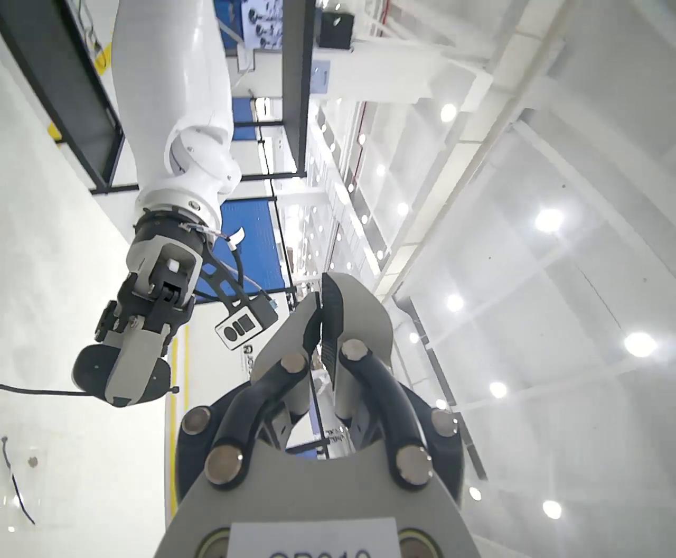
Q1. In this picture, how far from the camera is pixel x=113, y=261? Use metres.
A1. Roughly 0.464 m.

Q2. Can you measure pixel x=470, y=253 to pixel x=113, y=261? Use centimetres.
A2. I'd say 312.8 cm.

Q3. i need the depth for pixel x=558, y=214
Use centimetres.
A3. Roughly 211.6 cm from the viewpoint.

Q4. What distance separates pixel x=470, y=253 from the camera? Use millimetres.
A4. I'd estimate 2915 mm.

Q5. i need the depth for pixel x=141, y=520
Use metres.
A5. 0.437 m or so.

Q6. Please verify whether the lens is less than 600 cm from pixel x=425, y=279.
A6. yes

